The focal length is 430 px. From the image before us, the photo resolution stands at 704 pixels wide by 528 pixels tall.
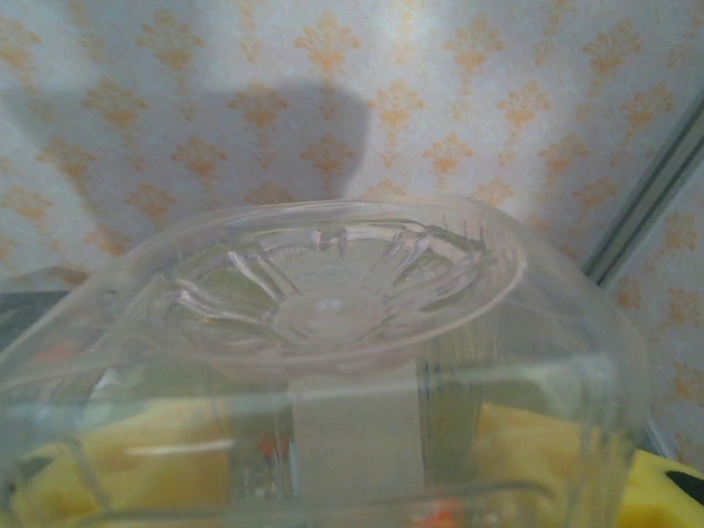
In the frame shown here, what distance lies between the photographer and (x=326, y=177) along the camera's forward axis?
51.5cm

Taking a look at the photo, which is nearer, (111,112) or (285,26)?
(285,26)

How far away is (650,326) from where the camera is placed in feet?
1.92

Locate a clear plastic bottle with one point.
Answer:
(330, 286)

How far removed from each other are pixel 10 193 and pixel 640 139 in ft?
2.44

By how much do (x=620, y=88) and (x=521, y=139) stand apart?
110mm

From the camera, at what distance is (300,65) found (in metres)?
0.41

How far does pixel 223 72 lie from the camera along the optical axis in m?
0.41

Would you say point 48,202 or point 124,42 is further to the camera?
point 48,202

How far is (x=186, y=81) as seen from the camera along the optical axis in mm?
417

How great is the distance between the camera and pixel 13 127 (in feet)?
1.43

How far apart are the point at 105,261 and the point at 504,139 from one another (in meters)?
0.54

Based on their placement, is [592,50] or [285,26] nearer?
[285,26]

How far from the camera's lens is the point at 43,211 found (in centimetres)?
51.4

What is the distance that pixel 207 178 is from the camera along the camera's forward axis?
1.645 feet

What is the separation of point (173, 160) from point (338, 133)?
7.36 inches

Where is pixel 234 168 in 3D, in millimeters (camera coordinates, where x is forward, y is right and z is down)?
(495, -140, -105)

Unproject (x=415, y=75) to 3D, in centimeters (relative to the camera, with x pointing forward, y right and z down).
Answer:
(43.2, 5.9, -18.7)
